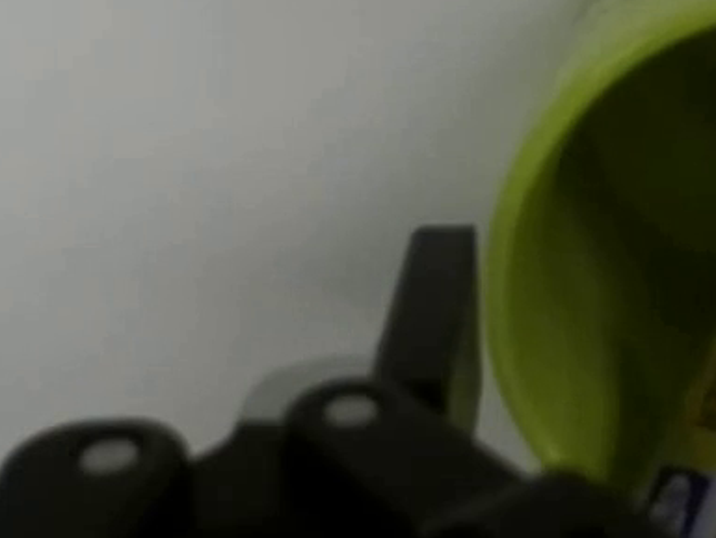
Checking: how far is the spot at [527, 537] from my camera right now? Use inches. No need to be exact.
around 4 in
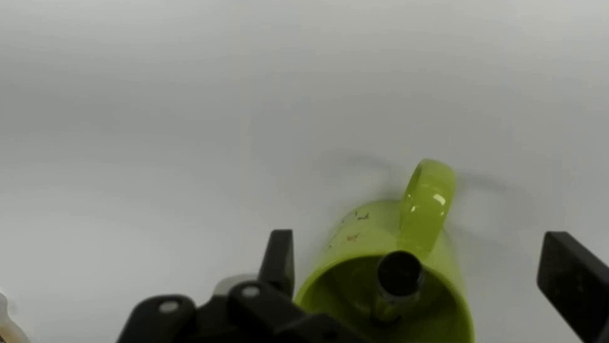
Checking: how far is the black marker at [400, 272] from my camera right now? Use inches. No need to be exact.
around 8 in
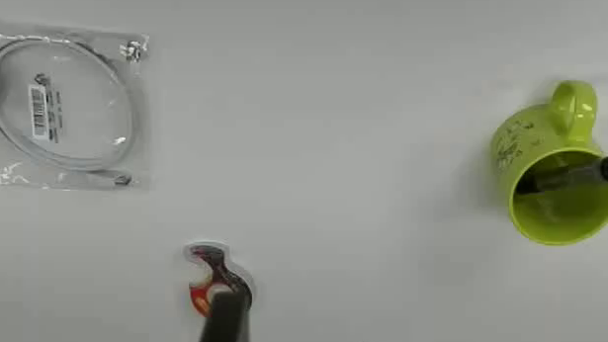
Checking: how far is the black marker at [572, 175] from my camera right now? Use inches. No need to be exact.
around 22 in
